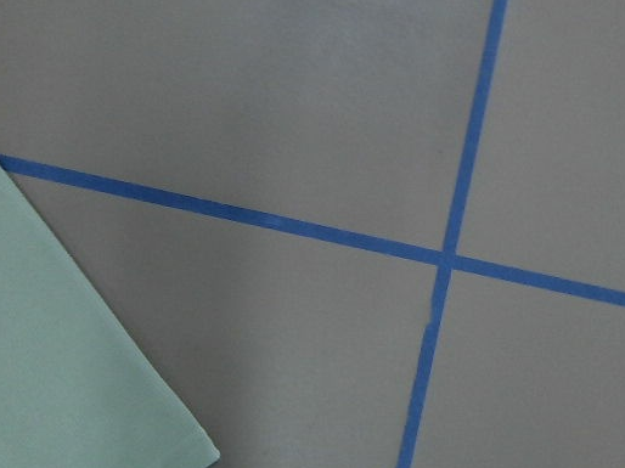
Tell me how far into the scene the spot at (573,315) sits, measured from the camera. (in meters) Somewhere near 0.384 meters.
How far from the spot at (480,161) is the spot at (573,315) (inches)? About 4.9 inches.
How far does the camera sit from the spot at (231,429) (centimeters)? 37.8 centimeters from the camera.
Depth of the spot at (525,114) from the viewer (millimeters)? The camera is 383 millimeters from the spot at (525,114).
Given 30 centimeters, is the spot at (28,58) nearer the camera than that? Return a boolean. false
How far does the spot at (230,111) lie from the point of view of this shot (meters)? Its depth is about 0.378 meters.
